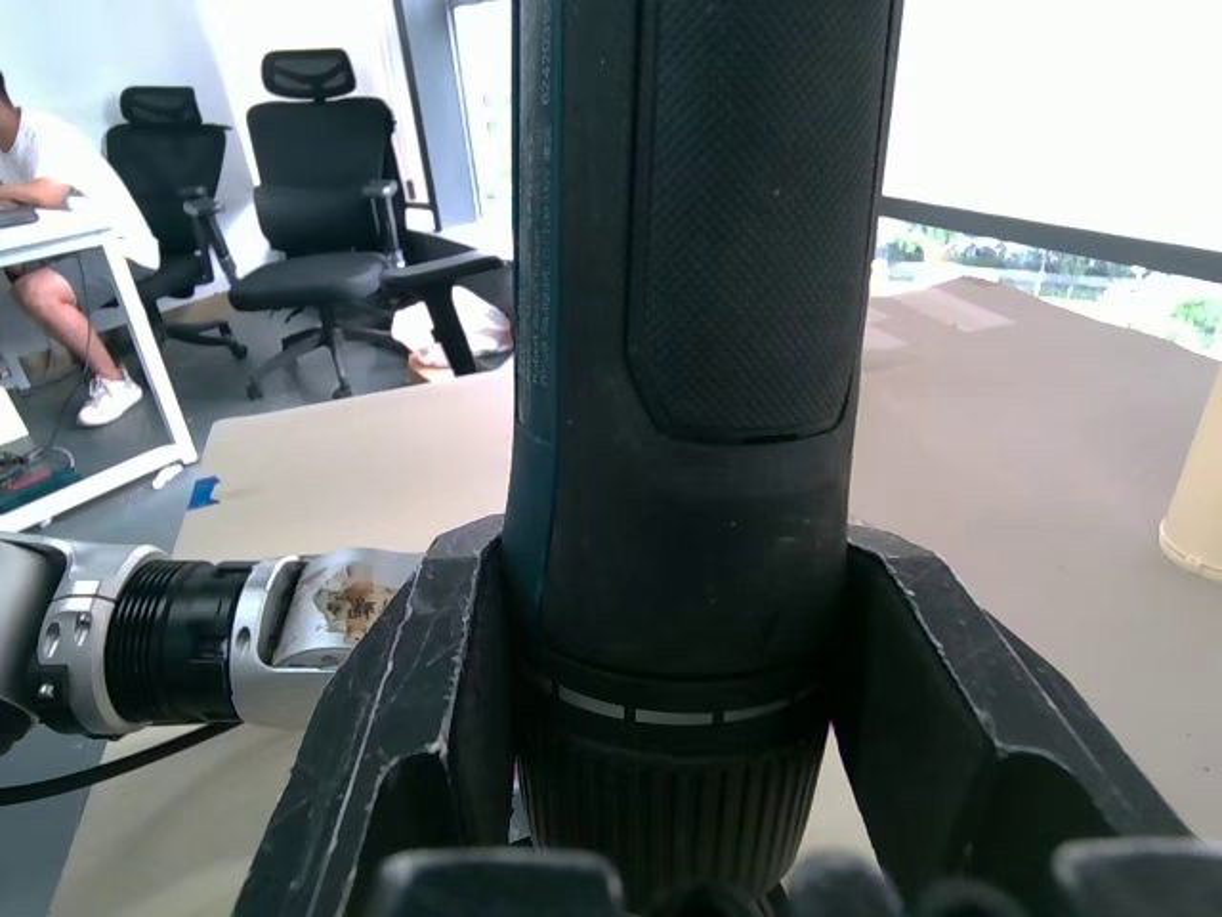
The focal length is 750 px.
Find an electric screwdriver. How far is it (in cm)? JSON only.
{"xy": [701, 138], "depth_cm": 6.0}
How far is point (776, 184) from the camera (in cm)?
6.1
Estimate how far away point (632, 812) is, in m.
0.080
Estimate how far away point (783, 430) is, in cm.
6.7
